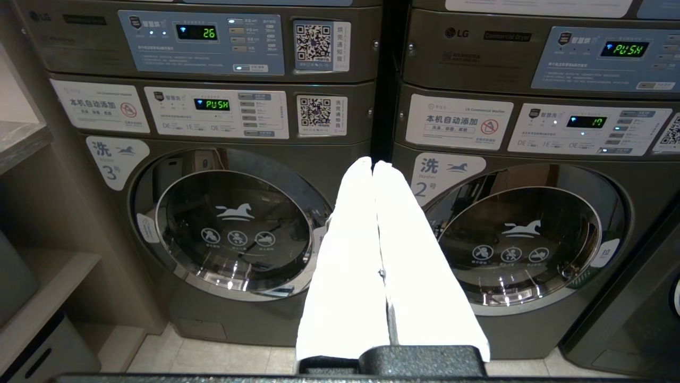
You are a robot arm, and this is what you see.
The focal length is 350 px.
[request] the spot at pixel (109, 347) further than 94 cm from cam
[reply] Yes.
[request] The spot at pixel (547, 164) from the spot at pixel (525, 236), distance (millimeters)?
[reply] ~227 mm.
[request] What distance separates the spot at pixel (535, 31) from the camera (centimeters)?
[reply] ~56.7 cm.
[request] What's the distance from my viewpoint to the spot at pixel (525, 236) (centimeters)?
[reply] ~87.2 cm.
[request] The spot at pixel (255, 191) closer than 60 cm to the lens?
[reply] No.
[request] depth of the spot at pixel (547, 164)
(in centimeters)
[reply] ~72.5 cm.
